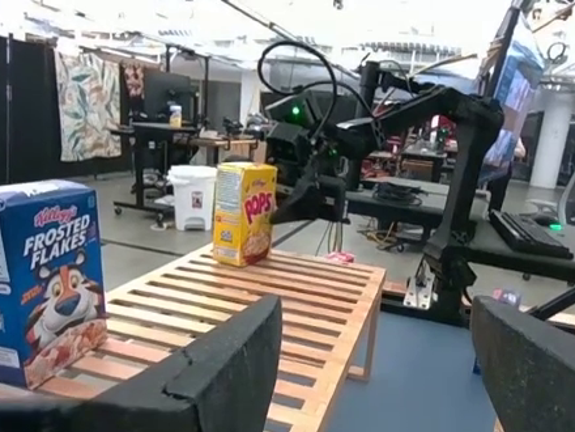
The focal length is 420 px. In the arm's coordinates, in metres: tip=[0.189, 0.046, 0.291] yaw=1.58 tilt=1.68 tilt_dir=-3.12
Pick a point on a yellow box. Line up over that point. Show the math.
Yellow box: pixel (245, 194)
Going straight down, the gripper lands: below the picture
Error right in the picture ≈ -0.119 m
Error up in the picture ≈ 0.397 m
Picture right, in the arm's axes = (cos(yaw), sin(yaw)) = (cos(1.58), sin(1.58)) = (-0.009, 1.000)
Picture up, in the arm's axes = (-sin(yaw), cos(yaw)) = (-1.000, -0.009)
Move = error right × picture right + error up × picture up = -0.119 × (-0.009, 1.000) + 0.397 × (-1.000, -0.009) = (-0.396, -0.123) m
Target = tip + move = (0.189, 0.046) + (-0.396, -0.123) = (-0.207, -0.077) m
Length of the move = √((-0.396)² + (-0.123)²) = 0.415 m
Lined up before moving (within 0.02 m)? 0.415 ≥ 0.02, so no
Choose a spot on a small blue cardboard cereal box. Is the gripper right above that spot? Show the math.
Small blue cardboard cereal box: pixel (24, 227)
Going straight down, the gripper lands: below the picture
Error right in the picture ≈ -0.198 m
Error up in the picture ≈ 0.144 m
Picture right, in the arm's axes = (cos(yaw), sin(yaw)) = (cos(1.58), sin(1.58)) = (-0.009, 1.000)
Picture up, in the arm's axes = (-sin(yaw), cos(yaw)) = (-1.000, -0.009)
Move = error right × picture right + error up × picture up = -0.198 × (-0.009, 1.000) + 0.144 × (-1.000, -0.009) = (-0.142, -0.199) m
Target = tip + move = (0.189, 0.046) + (-0.142, -0.199) = (0.047, -0.153) m
Length of the move = √((-0.142)² + (-0.199)²) = 0.244 m
Lined up (within 0.02 m)? 0.244 ≥ 0.02, so no
